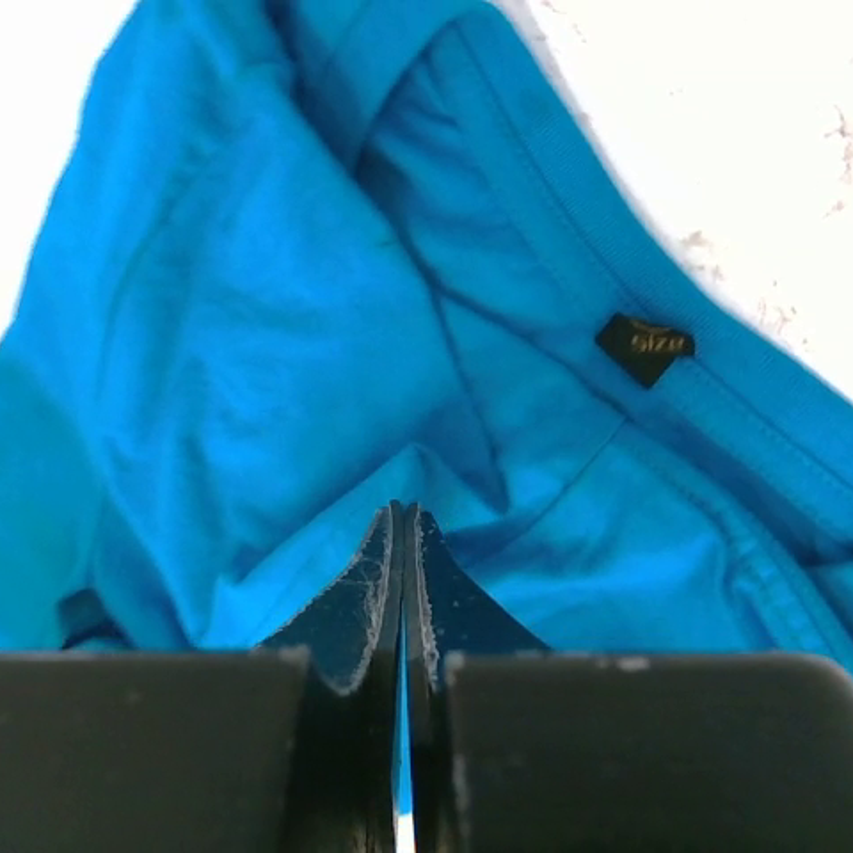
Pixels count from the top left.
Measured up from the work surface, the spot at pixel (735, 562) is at 0.015 m.
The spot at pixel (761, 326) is 0.000 m above the work surface.
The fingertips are 0.046 m off the work surface.
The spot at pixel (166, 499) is 0.016 m above the work surface.
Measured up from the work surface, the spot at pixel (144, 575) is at 0.015 m.
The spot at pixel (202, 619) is 0.020 m above the work surface.
